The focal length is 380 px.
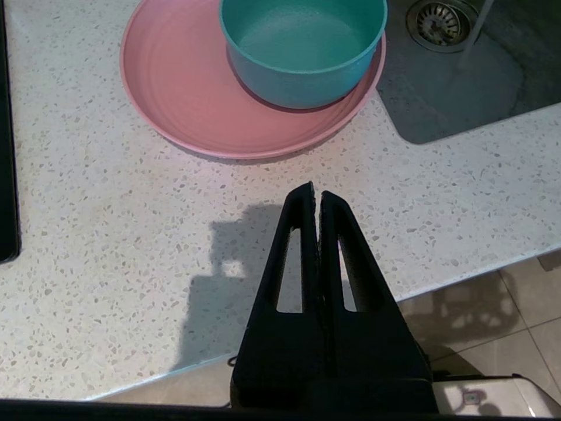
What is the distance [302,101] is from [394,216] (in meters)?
0.10

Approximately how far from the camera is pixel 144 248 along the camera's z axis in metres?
0.26

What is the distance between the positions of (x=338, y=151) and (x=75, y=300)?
0.21 metres

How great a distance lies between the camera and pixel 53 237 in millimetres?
266

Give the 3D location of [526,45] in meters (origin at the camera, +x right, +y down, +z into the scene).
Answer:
(0.193, -0.129, 0.295)

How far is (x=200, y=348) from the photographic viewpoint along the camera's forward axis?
0.23m

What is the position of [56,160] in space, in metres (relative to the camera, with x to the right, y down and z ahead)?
(-0.169, -0.038, 0.285)

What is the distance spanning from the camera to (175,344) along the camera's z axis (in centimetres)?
23.7

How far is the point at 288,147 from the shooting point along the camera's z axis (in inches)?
9.93

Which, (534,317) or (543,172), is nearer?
(543,172)

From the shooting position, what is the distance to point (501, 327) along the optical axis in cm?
95.4

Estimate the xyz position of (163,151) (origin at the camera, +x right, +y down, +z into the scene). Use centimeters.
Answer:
(-8.7, -4.4, 28.4)

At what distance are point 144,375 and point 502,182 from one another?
26.7 centimetres

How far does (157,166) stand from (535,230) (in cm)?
26.2

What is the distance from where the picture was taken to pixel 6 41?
32.5cm

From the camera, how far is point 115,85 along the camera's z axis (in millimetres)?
306

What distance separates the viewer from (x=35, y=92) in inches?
11.96

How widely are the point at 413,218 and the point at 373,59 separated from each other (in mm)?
119

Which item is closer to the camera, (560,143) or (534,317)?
(560,143)

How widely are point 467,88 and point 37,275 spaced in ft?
1.11
